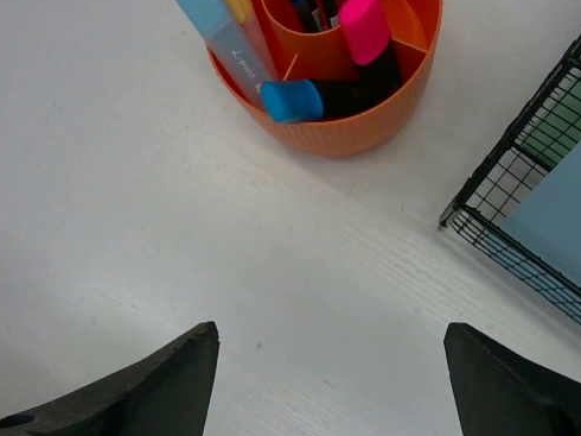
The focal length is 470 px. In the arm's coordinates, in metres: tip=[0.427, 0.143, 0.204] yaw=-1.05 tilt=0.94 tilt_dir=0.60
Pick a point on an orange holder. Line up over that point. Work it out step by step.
Orange holder: pixel (302, 56)
Where the gripper would land: (364, 319)
Offset right in the picture ≈ -0.030 m
Offset up in the picture ≈ 0.159 m
Picture right, in the arm's axes = (cos(yaw), sin(yaw)) = (cos(-1.05), sin(-1.05)) = (0.498, -0.867)
Picture up, in the arm's axes = (-sin(yaw), cos(yaw)) = (0.867, 0.498)
Move = offset right × picture right + offset up × picture up = -0.030 × (0.498, -0.867) + 0.159 × (0.867, 0.498) = (0.123, 0.105) m
Goal = tip + move = (0.427, 0.143) + (0.123, 0.105) = (0.550, 0.248) m
Length of the move = √(0.123² + 0.105²) = 0.162 m
Lined up already (within 0.02 m)? 0.162 ≥ 0.02, so no
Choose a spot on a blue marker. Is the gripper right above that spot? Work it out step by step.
Blue marker: pixel (200, 0)
Where the gripper would land: (364, 319)
Offset right in the picture ≈ -0.087 m
Offset up in the picture ≈ 0.187 m
Picture right, in the arm's axes = (cos(yaw), sin(yaw)) = (cos(-1.05), sin(-1.05)) = (0.498, -0.867)
Picture up, in the arm's axes = (-sin(yaw), cos(yaw)) = (0.867, 0.498)
Move = offset right × picture right + offset up × picture up = -0.087 × (0.498, -0.867) + 0.187 × (0.867, 0.498) = (0.119, 0.169) m
Goal = tip + move = (0.427, 0.143) + (0.119, 0.169) = (0.546, 0.312) m
Length of the move = √(0.119² + 0.169²) = 0.207 m
Lined up (within 0.02 m)? 0.207 ≥ 0.02, so no
